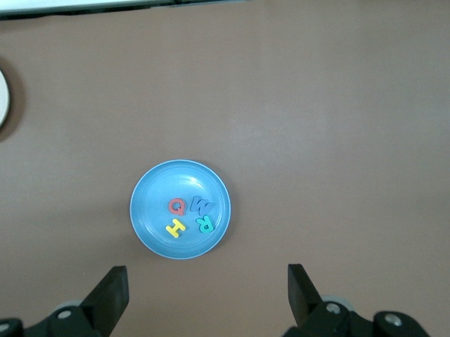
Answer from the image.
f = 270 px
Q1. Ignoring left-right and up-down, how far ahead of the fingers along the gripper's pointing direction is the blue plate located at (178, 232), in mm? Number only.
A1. 378

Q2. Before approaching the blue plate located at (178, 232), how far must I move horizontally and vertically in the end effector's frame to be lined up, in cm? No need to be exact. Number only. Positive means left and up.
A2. +8, -11

